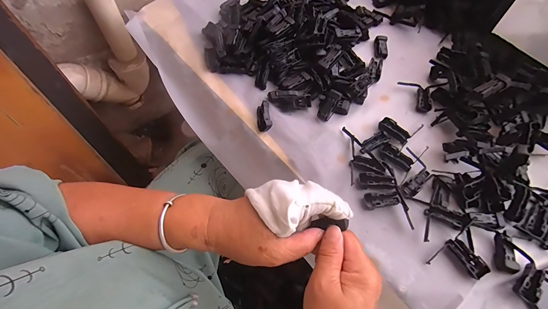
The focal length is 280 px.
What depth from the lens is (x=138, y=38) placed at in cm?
51.5

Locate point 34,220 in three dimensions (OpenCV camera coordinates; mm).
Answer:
(-198, 54, 232)

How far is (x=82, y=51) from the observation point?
24.95 inches

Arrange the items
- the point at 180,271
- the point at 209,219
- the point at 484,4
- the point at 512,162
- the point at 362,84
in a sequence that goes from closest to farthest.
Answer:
1. the point at 209,219
2. the point at 180,271
3. the point at 512,162
4. the point at 362,84
5. the point at 484,4

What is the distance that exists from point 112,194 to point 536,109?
607 millimetres

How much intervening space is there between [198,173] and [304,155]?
0.188m

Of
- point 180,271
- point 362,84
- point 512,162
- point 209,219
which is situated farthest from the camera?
point 362,84

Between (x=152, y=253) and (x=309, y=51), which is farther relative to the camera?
(x=309, y=51)

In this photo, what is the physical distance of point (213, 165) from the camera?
486 mm

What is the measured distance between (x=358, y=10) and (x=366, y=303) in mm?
494

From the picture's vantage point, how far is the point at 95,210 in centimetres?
26.4

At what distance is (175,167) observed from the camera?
49.1 cm

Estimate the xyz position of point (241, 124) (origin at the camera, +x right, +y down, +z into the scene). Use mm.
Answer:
(-50, -47, 431)

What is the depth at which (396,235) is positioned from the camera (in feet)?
1.176

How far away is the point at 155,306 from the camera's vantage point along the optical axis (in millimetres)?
231

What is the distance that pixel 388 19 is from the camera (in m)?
0.544

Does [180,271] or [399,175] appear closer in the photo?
[180,271]

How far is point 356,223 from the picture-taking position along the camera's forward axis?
0.361 metres

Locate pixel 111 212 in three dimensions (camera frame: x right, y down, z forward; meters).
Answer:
(-0.154, 0.055, 0.265)

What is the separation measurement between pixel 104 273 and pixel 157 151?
760mm

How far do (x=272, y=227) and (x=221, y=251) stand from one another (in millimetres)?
60

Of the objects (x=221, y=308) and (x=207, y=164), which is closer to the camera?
(x=221, y=308)

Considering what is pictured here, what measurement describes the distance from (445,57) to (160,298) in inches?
21.71
